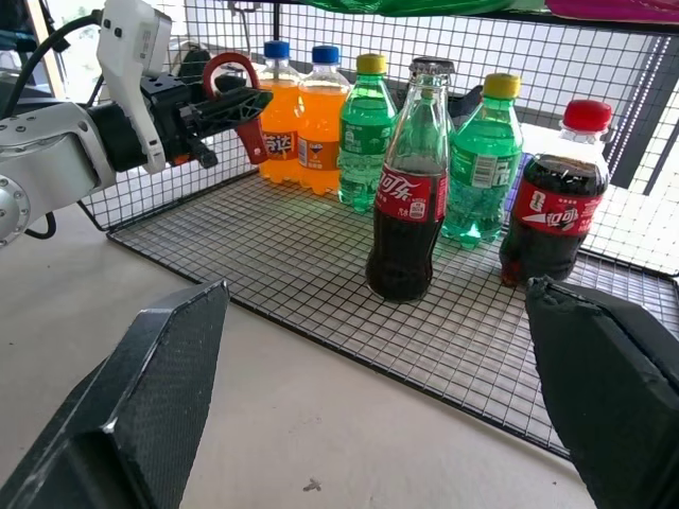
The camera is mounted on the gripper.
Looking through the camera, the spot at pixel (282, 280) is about 35cm away.
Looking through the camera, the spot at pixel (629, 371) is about 6cm away.
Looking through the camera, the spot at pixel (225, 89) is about 34cm away.
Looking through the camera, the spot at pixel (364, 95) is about 41cm away.
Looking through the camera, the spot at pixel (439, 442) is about 24cm away.
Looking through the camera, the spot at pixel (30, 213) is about 27cm away.
